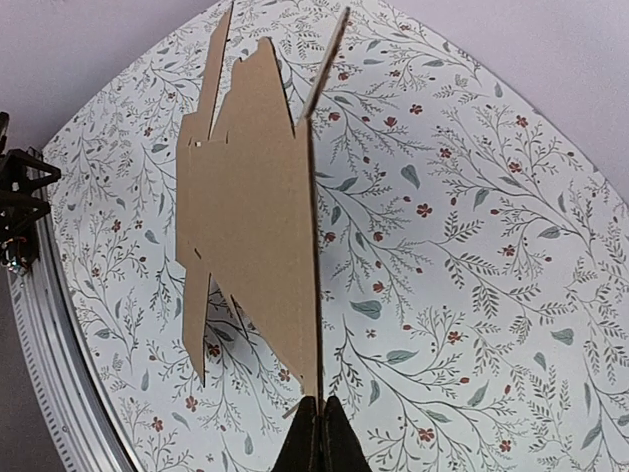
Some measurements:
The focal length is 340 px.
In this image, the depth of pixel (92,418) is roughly 37 centimetres.
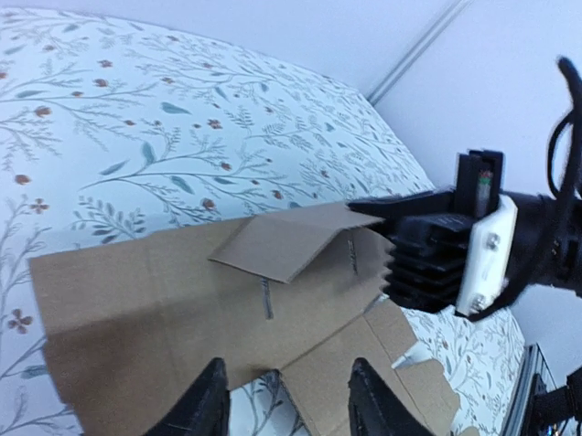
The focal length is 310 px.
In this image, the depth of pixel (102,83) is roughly 25 centimetres.
